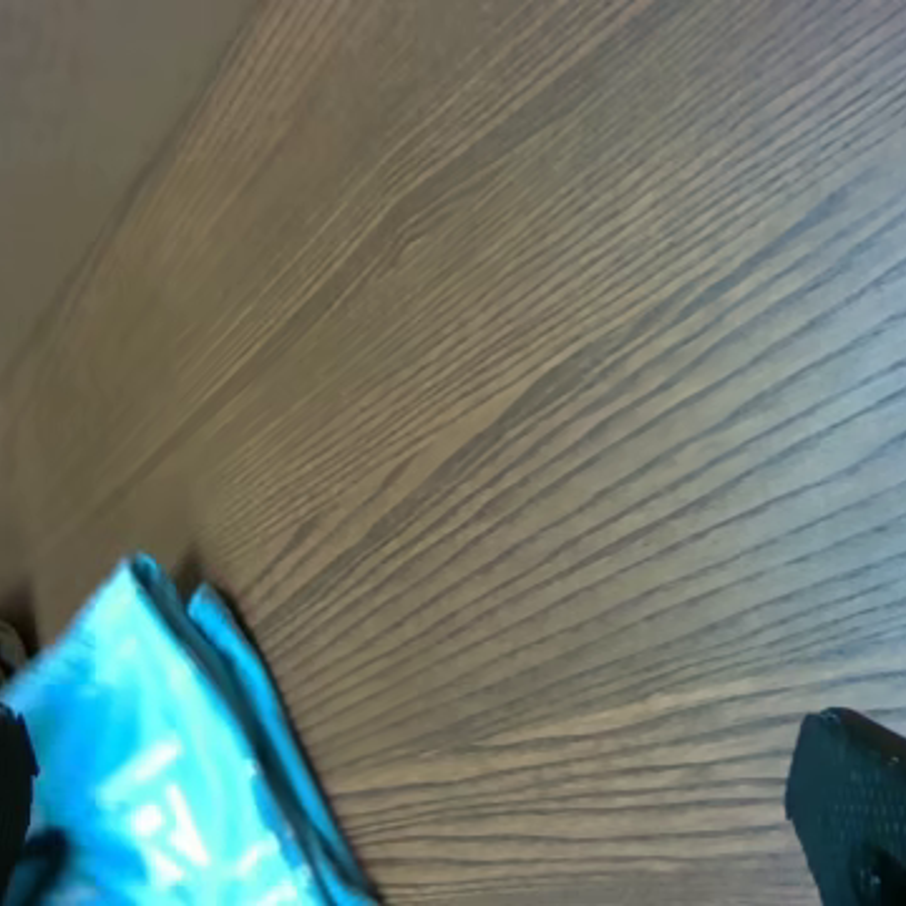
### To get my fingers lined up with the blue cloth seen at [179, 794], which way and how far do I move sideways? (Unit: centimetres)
12.0 to the left

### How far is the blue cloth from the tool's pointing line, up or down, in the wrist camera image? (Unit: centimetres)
26.3 down

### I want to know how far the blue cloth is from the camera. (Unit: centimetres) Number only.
41.8

